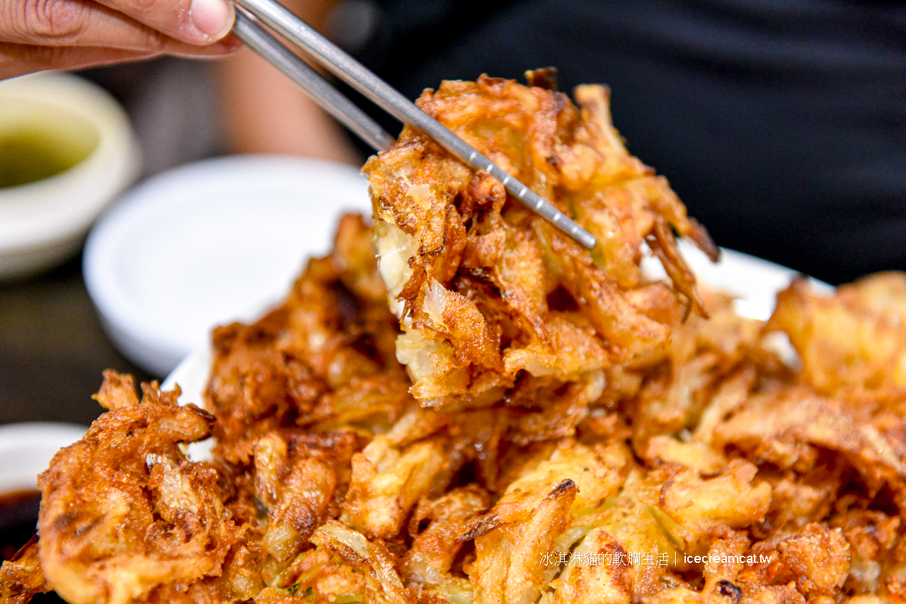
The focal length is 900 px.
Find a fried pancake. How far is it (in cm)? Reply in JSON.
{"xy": [513, 255], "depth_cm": 20.7}
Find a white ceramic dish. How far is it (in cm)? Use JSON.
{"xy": [209, 248], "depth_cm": 41.2}
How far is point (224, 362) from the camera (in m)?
0.237
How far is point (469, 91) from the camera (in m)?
0.213
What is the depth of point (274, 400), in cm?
23.0
